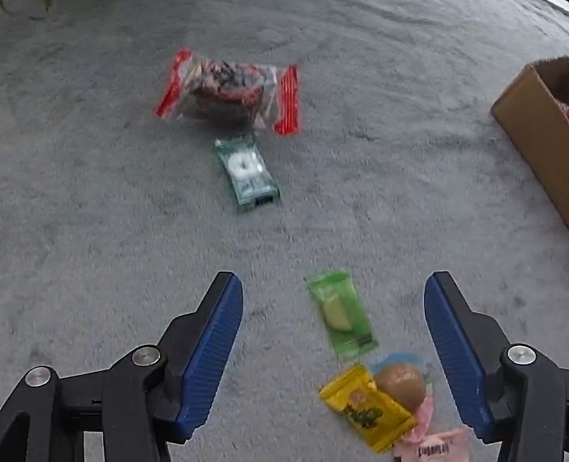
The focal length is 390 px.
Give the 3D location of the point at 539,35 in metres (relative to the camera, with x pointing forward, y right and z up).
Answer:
(0.455, 0.394, 0.298)

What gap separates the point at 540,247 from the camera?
0.852 ft

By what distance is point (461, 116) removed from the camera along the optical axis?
29.9 centimetres

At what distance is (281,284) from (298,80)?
0.496 ft

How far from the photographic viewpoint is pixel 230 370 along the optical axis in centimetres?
17.8

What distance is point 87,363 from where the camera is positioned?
16.1 centimetres

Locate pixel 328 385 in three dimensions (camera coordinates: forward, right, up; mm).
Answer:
(184, 20, -78)

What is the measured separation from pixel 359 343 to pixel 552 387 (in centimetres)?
14.1

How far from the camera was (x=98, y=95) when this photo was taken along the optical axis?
220 mm

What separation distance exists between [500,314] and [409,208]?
9.6cm

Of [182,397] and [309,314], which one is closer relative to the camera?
[182,397]

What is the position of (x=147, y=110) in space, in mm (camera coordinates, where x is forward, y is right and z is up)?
(225, -88, 72)

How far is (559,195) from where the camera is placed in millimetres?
275

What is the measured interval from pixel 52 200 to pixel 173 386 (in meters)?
0.159

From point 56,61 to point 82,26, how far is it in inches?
1.58

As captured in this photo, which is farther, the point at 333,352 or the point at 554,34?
the point at 554,34

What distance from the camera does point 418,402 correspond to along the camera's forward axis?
17.9 centimetres

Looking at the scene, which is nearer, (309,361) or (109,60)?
(309,361)

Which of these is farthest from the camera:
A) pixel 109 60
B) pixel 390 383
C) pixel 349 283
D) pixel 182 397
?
pixel 109 60

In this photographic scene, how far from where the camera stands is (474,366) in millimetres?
74

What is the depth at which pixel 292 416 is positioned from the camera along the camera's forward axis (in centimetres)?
17.5

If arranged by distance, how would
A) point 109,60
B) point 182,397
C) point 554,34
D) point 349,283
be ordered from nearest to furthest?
point 182,397 < point 349,283 < point 109,60 < point 554,34
